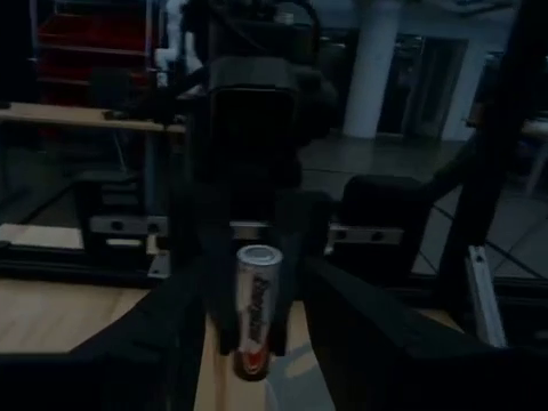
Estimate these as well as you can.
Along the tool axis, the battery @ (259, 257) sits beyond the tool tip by 0.011 meters.
